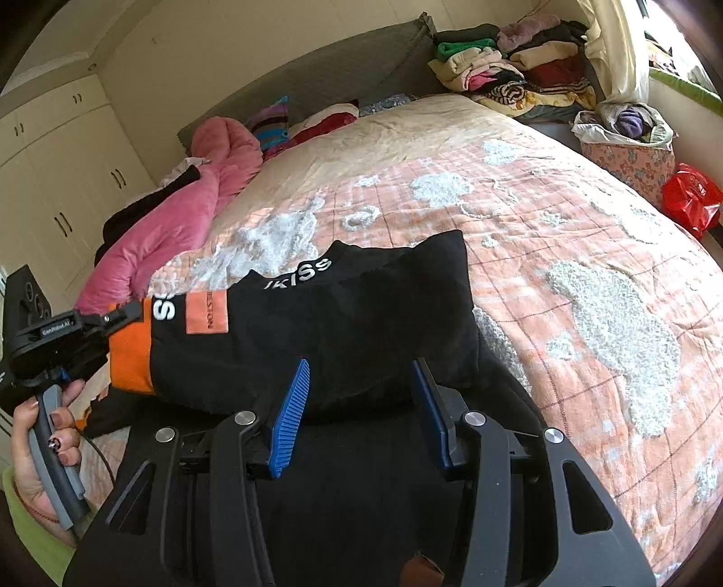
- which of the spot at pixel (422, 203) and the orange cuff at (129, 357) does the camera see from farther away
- The spot at pixel (422, 203)
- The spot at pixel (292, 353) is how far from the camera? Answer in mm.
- 236 mm
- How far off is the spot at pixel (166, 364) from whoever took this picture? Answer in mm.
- 187 mm
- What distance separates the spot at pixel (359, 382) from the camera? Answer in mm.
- 199 mm
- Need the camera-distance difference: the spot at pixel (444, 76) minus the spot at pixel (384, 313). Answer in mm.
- 955 mm
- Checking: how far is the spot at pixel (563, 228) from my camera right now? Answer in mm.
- 236 mm
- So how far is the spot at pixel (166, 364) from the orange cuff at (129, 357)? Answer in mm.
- 39 mm
